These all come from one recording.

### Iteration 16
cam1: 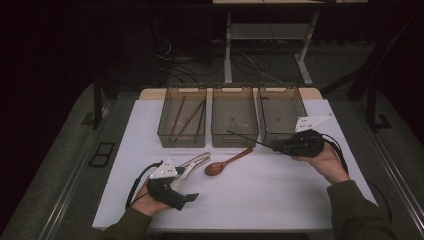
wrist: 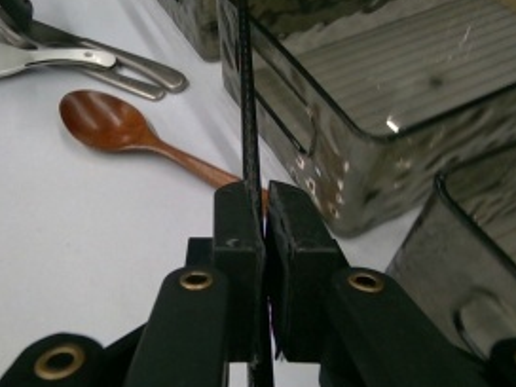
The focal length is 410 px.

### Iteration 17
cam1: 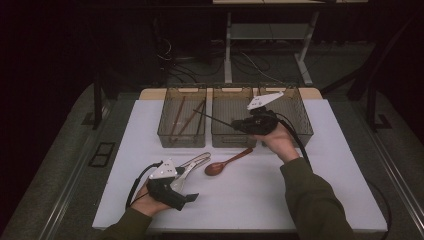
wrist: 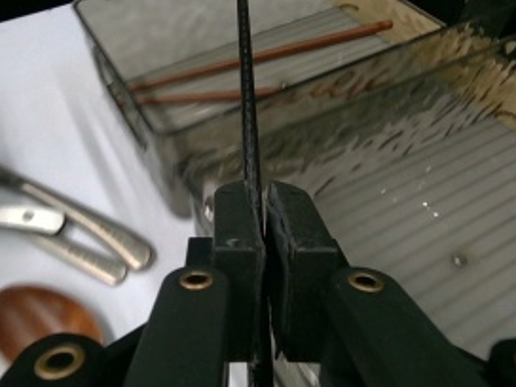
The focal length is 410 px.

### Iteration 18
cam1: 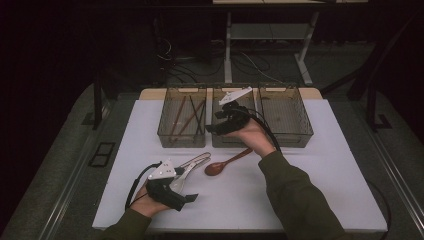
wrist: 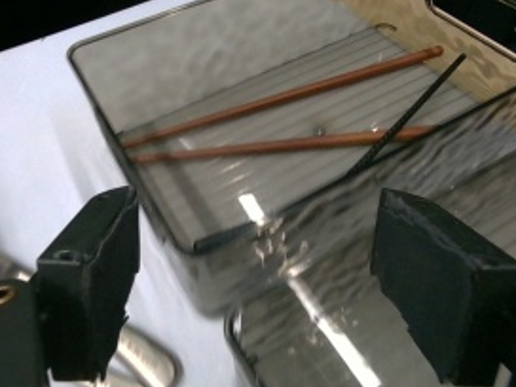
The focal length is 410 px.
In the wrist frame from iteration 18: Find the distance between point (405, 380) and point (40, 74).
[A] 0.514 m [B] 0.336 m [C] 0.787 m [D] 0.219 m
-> B
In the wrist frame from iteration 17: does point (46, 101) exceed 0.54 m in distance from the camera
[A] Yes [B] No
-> B
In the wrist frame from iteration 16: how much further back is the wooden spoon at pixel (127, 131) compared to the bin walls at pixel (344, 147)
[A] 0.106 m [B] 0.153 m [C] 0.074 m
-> C
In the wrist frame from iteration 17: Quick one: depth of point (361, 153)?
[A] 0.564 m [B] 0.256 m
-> B
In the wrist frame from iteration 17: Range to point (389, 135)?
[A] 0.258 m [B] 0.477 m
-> A
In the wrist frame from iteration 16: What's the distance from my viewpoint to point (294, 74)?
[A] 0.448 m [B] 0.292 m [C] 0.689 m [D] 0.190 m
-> D
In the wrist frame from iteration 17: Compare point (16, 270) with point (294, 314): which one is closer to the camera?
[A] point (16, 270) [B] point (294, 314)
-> B
